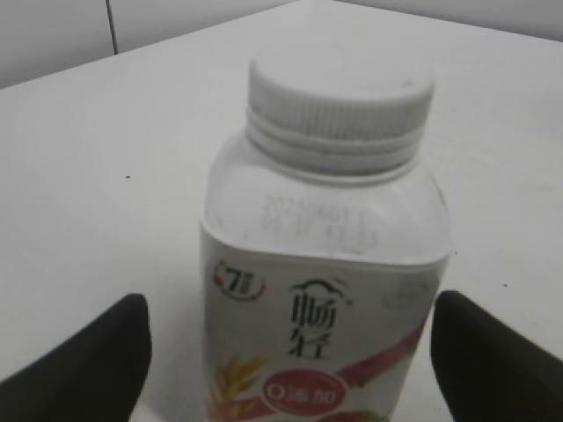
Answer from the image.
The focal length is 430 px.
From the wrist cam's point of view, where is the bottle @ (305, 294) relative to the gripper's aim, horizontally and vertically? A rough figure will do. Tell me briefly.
Just 0 inches right and 1 inch up.
